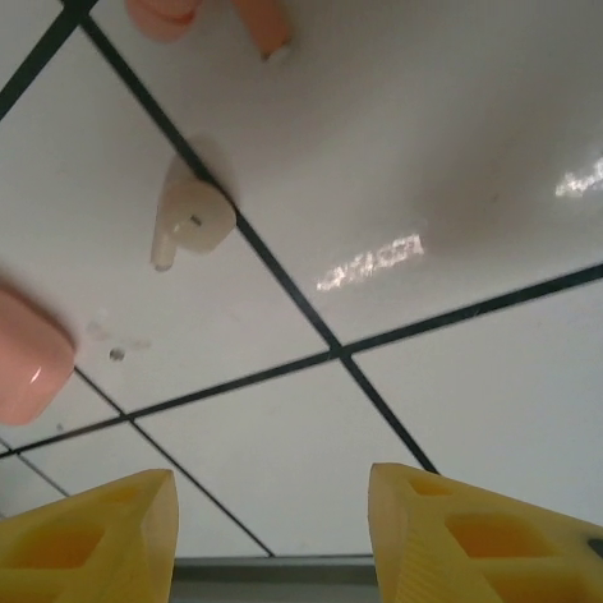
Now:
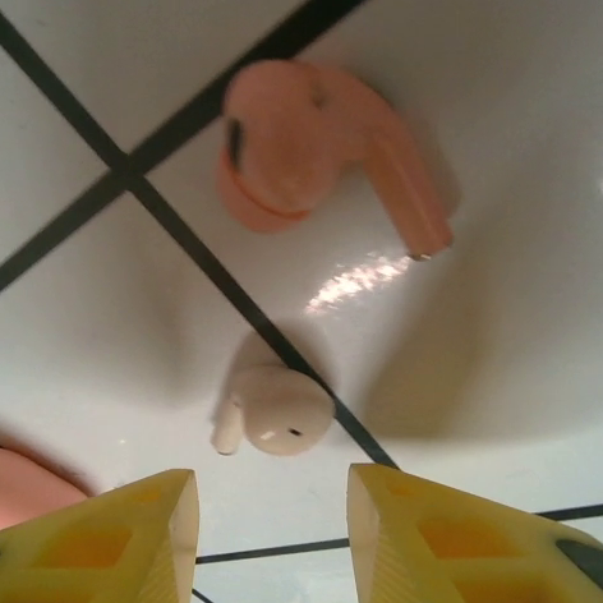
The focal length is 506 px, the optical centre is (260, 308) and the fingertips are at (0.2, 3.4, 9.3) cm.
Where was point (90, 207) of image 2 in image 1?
[53, 42]
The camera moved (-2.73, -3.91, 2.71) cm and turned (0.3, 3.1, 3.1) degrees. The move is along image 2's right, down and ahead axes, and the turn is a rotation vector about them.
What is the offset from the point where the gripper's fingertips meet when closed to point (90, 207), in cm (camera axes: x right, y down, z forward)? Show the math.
Same point in image 1: (53, 42)
Lens distortion: small
Corrected for the turn = (53, 42) rotated by (-0.3, -3.1, -3.1) degrees = (6, 51)
Parallax in y = 51 - 207 = -156 px
Pixels from centre = 51 - 308 = -257 px
Depth = (focal length * move down - pixels from centre * move ahead) / parallax = (506 * (-3.91) - (-257) * 2.71) / (-156) = (-1978.46 - (-696.47)) / (-156) = -1281.99 / (-156) = 8.2 cm
Right of the camera = (x - centre x) * depth / focal length = (90 - 260) * 8.2 / 506 = -2.8 cm
Down from the camera = (y - centre y) * depth / focal length = (207 - 308) * 8.2 / 506 = -1.6 cm
From the fingertips = (right, down, depth) - fingertips = (-2.8, -1.6, 8.2) - (0.2, 3.4, 9.3) = (-3.0, -5.0, -1.1) cm
Between the fingers? no
